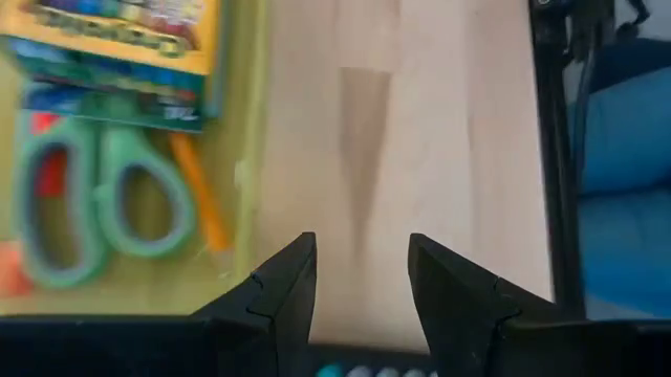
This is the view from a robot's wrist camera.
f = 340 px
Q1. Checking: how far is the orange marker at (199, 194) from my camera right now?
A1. 0.181 metres

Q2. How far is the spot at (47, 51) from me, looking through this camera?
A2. 0.134 metres

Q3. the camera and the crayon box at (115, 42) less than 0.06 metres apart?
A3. No

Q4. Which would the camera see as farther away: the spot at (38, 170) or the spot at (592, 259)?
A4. The spot at (592, 259)

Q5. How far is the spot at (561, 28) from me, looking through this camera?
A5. 0.248 metres

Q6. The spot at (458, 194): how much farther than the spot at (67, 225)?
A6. 0.053 metres

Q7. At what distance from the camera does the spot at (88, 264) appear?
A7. 0.160 metres

